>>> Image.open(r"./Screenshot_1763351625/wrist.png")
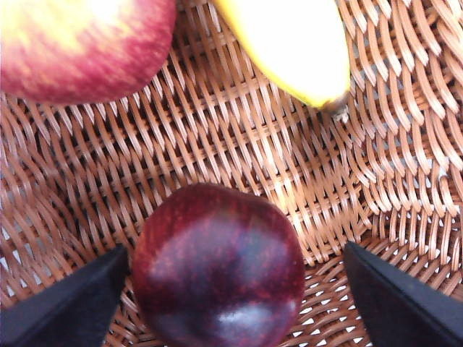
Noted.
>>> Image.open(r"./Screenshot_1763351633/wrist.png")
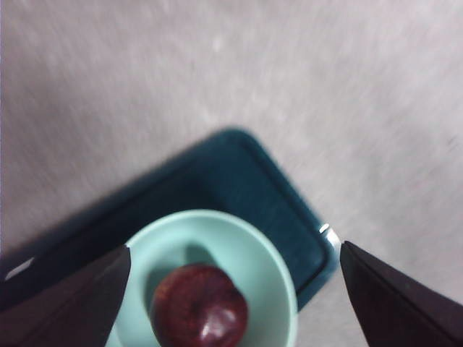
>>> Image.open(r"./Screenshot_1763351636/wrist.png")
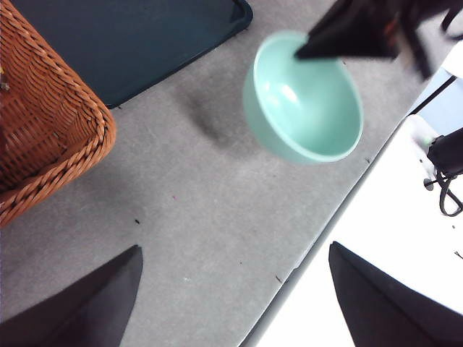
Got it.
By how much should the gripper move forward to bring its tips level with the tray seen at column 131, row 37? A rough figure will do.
The tray seen at column 131, row 37: 12 inches.

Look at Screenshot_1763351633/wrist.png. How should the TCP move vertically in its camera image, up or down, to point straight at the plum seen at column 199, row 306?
Head down to aim at the plum seen at column 199, row 306.

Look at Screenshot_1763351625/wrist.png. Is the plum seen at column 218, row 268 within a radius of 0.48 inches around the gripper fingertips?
No.

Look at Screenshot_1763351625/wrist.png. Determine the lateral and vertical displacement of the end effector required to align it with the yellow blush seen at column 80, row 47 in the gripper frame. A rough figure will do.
Slide 2 inches left and 3 inches up.

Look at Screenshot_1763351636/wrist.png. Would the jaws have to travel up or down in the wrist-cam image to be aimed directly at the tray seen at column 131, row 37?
The gripper should go up.

